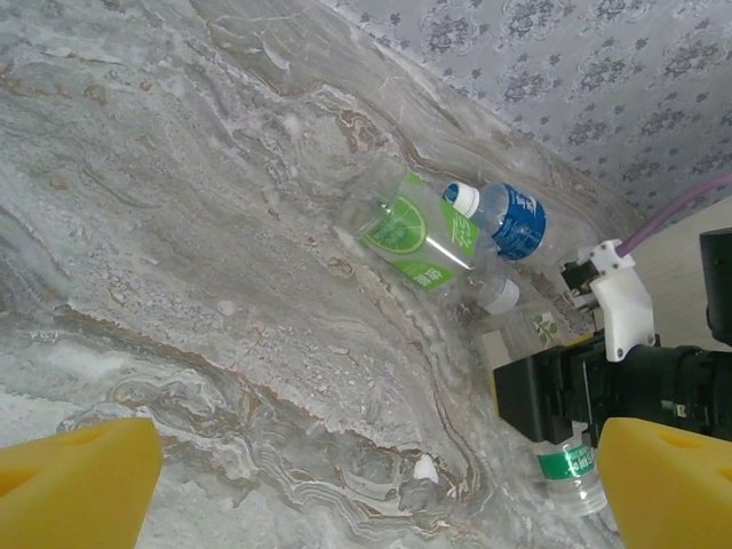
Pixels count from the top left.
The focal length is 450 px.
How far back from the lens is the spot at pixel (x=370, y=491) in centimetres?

Around 29.1 centimetres.

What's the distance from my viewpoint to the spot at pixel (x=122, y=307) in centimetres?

Around 25.7 centimetres.

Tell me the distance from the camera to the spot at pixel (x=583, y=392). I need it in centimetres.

Around 27.6 centimetres.

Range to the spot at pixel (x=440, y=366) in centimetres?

Around 35.9 centimetres.

